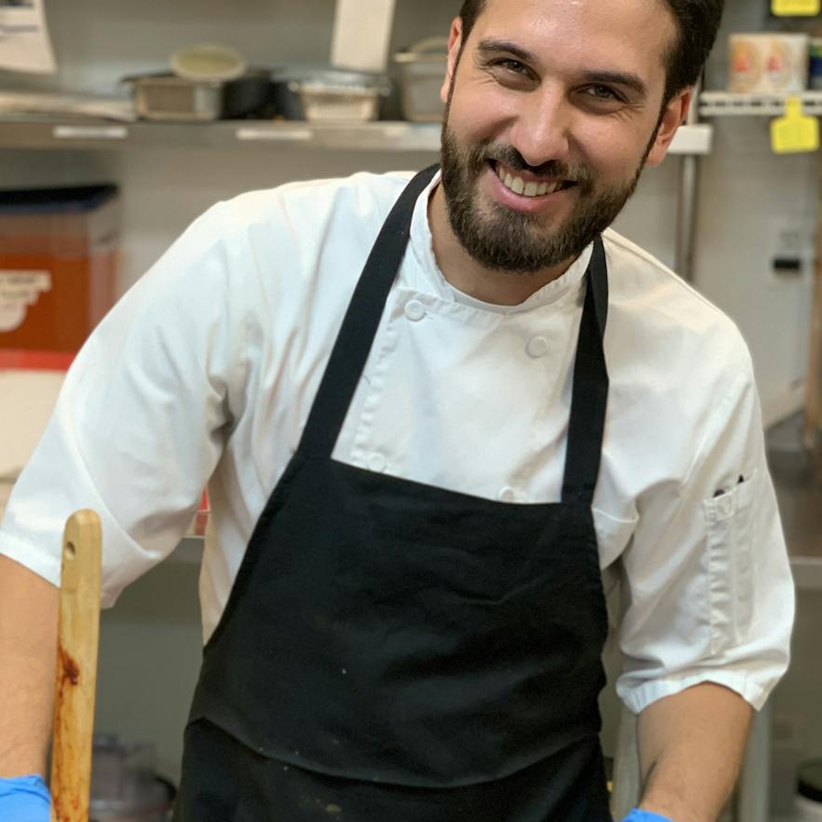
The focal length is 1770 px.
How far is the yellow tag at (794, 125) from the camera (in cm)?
347.5
